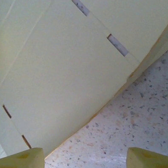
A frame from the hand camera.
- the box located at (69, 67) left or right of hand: left
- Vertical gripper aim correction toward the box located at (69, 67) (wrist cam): up
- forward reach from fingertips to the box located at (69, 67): 0.075 m
